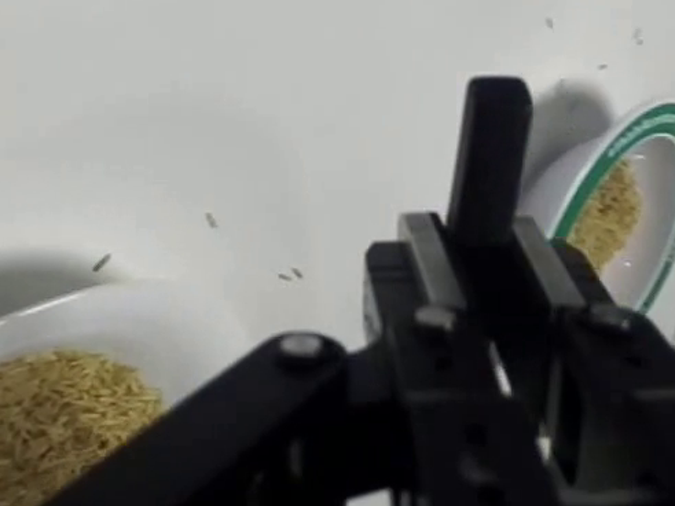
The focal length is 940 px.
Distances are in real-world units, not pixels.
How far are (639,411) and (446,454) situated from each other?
0.92 inches

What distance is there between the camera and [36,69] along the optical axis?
25.7 cm

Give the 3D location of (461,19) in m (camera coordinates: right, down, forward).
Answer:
(0.052, -0.098, 0.392)

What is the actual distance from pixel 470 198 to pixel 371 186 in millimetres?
234

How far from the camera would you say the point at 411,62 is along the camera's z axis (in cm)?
37.9

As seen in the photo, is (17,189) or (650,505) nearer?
(650,505)

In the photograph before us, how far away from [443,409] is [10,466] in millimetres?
231

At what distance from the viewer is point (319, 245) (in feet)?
1.263

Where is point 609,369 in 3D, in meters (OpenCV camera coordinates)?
(0.033, 0.014, 0.120)

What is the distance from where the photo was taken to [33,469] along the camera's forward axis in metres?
0.307

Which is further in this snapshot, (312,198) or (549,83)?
(549,83)

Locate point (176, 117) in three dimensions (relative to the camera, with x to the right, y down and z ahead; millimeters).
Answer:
(-52, -44, 301)

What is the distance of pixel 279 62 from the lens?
0.325 m

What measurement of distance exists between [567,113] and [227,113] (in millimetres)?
234

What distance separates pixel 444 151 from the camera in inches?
16.67

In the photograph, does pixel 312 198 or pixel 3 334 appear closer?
pixel 3 334

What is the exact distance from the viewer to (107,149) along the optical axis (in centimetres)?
28.7

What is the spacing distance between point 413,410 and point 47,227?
0.671ft

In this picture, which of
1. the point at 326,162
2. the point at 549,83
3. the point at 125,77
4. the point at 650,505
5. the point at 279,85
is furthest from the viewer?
the point at 549,83

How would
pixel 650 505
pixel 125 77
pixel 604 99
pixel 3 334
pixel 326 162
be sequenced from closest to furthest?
pixel 650 505
pixel 3 334
pixel 125 77
pixel 326 162
pixel 604 99

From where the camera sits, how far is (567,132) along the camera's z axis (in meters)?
0.498

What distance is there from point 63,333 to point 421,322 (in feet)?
0.560

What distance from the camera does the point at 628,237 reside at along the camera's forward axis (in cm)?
54.4
